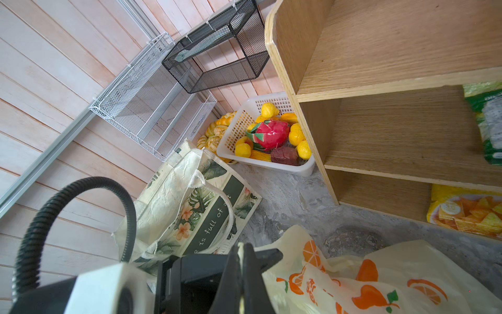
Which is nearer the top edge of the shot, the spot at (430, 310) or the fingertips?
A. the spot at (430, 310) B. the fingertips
B.
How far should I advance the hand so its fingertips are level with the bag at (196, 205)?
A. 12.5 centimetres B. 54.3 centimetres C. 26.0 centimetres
C.
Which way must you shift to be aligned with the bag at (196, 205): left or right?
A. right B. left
B.
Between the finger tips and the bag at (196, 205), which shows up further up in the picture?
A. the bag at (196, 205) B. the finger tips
A.
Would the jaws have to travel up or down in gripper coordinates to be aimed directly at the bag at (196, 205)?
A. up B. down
B.
